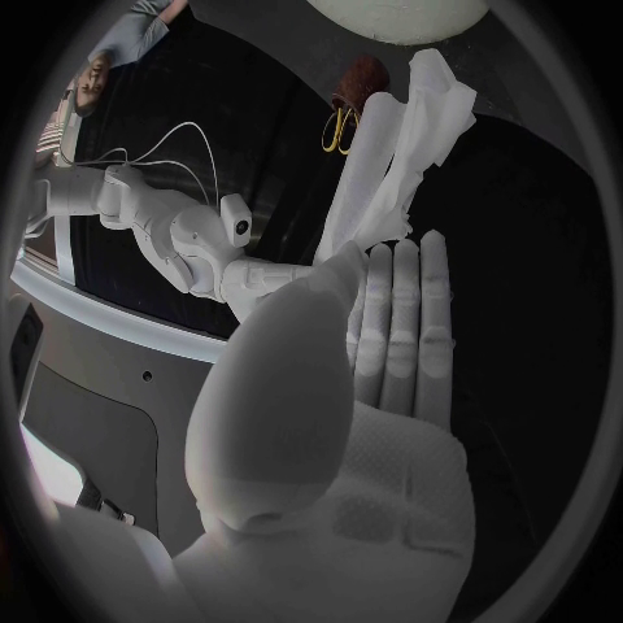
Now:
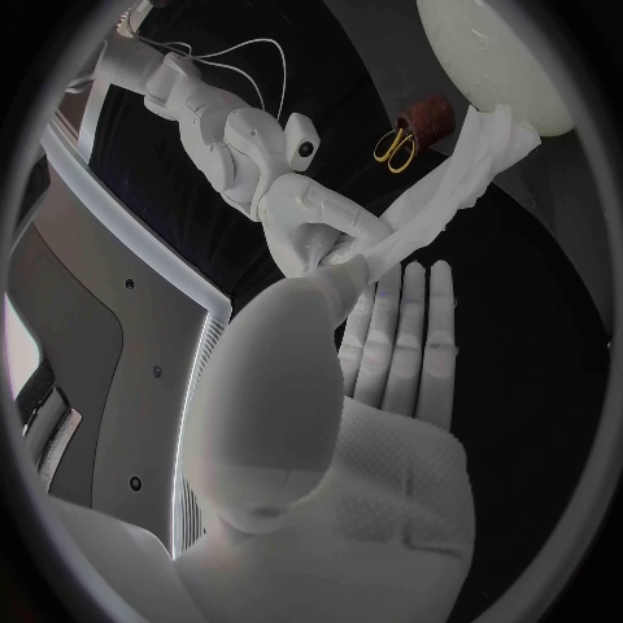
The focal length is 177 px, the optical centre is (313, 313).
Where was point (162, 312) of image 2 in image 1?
[185, 387]
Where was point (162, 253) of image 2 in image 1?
[169, 333]
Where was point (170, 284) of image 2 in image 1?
[184, 358]
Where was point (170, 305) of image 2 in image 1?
[190, 377]
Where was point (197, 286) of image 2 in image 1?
[210, 347]
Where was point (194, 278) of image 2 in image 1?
[204, 342]
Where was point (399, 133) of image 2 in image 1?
[338, 113]
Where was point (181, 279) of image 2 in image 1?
[192, 349]
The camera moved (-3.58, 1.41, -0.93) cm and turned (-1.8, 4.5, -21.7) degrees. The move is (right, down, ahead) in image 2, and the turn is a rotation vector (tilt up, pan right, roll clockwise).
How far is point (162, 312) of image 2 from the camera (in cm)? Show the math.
Match in image 1: (185, 387)
Lens distortion: too large to triangulate
Estimated depth ≈ 102.2 cm
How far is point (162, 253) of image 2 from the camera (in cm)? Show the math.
Match in image 1: (169, 333)
Lens distortion: too large to triangulate
Estimated depth ≈ 111.1 cm
